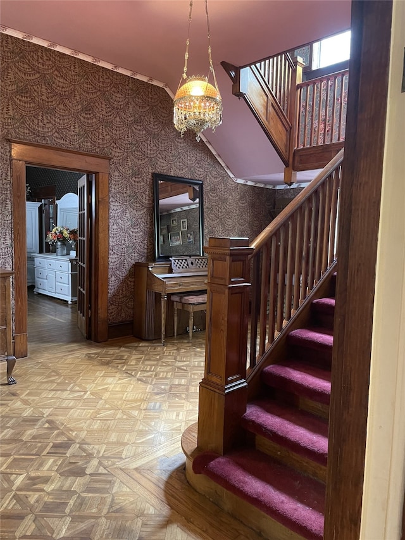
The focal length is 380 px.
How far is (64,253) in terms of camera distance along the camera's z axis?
311 inches

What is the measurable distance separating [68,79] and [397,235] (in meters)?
4.56

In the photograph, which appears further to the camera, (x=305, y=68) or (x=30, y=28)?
(x=305, y=68)

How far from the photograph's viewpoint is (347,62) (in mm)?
5867

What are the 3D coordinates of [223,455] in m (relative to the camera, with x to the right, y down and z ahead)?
(0.11, 1.00, 2.06)

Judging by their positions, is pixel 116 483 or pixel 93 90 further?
pixel 93 90

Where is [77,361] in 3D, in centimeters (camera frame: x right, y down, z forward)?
(-135, 98, 414)

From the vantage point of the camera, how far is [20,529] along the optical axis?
1766mm

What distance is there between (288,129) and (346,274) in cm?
503

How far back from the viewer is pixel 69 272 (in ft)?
23.9

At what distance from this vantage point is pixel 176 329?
529 cm

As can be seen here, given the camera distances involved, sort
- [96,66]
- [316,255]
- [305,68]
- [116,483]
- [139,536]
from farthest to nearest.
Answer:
[305,68] > [96,66] > [316,255] > [116,483] > [139,536]

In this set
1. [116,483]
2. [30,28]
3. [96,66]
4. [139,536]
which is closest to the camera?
[139,536]

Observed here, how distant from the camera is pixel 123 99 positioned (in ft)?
15.6

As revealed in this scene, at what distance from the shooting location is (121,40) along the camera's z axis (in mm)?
3980

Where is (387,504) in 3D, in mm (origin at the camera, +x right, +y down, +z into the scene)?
(329, 417, 683)

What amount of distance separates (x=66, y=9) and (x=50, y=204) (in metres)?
5.78

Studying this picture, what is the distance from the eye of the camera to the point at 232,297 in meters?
2.06

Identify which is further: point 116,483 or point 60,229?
point 60,229

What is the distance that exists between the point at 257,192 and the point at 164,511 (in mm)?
5776

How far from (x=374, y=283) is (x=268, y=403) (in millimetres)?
1786

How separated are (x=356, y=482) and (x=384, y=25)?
0.81 metres

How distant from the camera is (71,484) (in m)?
2.09
